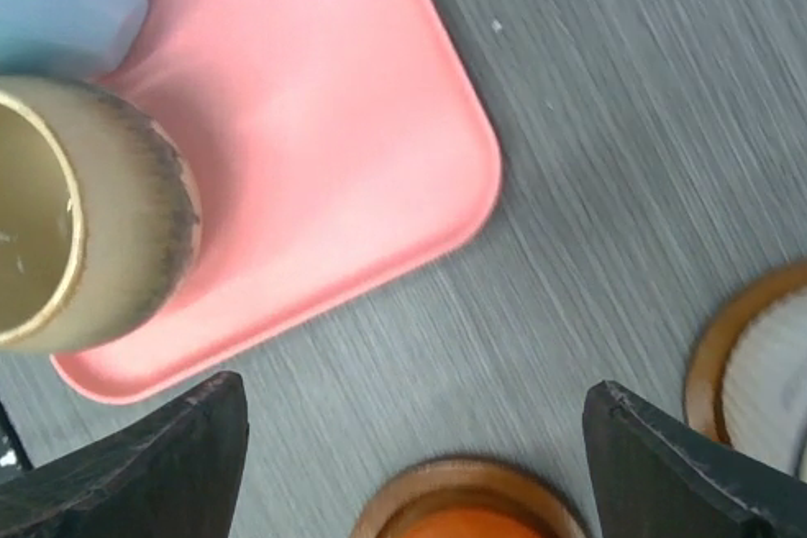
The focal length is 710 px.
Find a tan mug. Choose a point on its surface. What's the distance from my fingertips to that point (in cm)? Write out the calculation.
Where the fingertips would meet: at (413, 392), depth ≈ 14.9 cm
Tan mug: at (28, 197), depth ≈ 27.2 cm
Forward = object depth − fingertip depth = 27.2 − 14.9 = 12.3 cm
Right of the fingertips ≈ -15.1 cm
Down from the fingertips ≈ -6.0 cm
Distance = √(forward² + right² + down²) = √(12.3² + (-15.1)² + (-6.0)²) = 20.4 cm
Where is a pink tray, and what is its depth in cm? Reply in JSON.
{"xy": [294, 71], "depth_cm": 29.2}
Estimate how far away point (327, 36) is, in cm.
28.7
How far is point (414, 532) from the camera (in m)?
0.283
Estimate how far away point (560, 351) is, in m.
0.288
